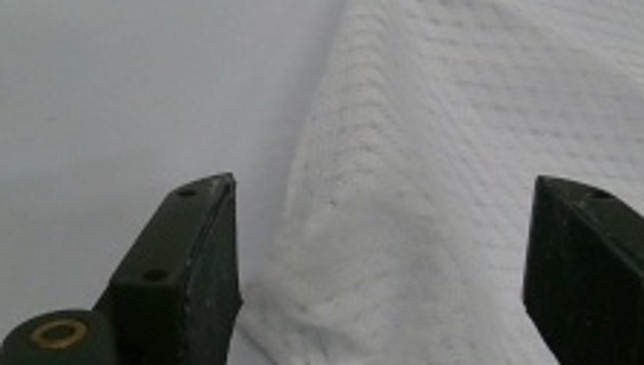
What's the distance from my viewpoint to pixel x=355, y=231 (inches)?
6.2 in
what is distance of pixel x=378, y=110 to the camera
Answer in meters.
0.175 m
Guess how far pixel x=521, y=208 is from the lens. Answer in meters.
0.178 m
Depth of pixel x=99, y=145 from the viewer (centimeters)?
15.0 cm
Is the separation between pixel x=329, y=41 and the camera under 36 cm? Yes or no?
yes
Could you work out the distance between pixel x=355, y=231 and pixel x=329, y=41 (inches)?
2.4 in
